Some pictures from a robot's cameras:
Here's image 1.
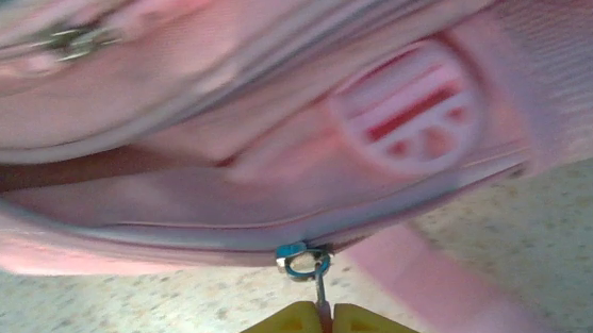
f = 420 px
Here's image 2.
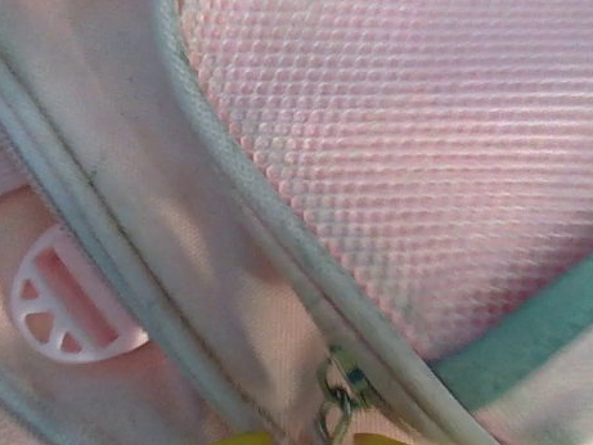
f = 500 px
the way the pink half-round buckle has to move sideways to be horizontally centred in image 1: left.
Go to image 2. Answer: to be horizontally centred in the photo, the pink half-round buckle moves right.
